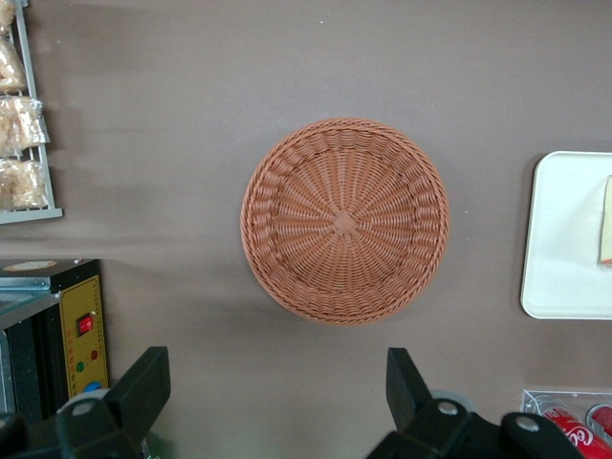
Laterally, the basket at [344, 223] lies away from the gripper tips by 69 millimetres to the right.
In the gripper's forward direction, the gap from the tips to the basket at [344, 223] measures 404 millimetres.
